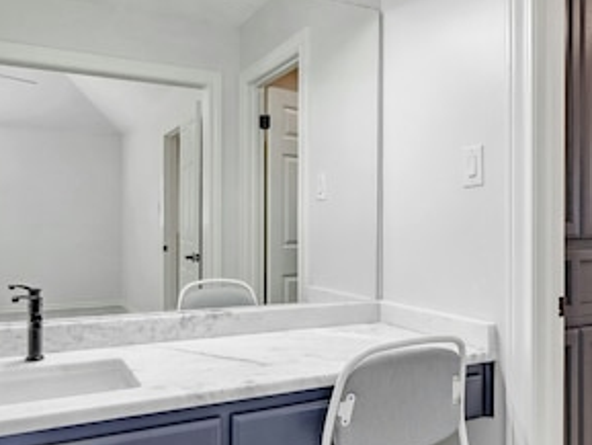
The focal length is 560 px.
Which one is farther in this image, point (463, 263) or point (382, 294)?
point (382, 294)

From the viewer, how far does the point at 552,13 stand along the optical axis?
1.60 metres

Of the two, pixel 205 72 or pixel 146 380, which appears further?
pixel 205 72

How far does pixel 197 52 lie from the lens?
1.94 metres

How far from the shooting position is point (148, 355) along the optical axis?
162 centimetres

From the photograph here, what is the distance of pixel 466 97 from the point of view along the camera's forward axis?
1.78m

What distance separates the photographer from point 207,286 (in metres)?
1.90

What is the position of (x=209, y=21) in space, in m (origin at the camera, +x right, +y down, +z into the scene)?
(-0.30, -0.69, 1.94)

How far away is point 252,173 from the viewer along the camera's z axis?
2068 millimetres

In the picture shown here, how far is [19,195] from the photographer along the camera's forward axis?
5.43 feet

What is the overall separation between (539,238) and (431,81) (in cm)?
68

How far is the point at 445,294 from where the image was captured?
186cm

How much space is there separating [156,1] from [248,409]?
52.2 inches

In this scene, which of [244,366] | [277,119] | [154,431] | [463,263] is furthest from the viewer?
[277,119]

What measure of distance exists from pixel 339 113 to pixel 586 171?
90cm

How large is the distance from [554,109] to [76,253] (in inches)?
57.2

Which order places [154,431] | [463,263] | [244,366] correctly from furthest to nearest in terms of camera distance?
[463,263] > [244,366] > [154,431]

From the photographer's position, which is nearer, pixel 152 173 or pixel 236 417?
pixel 236 417

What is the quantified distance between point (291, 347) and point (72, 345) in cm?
65

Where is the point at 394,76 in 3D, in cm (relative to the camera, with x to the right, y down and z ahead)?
(36, -54, 212)

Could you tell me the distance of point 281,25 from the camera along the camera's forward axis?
2059 mm

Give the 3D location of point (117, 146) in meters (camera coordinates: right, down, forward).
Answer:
(-0.57, -0.24, 1.78)

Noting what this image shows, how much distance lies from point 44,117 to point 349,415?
1230 millimetres
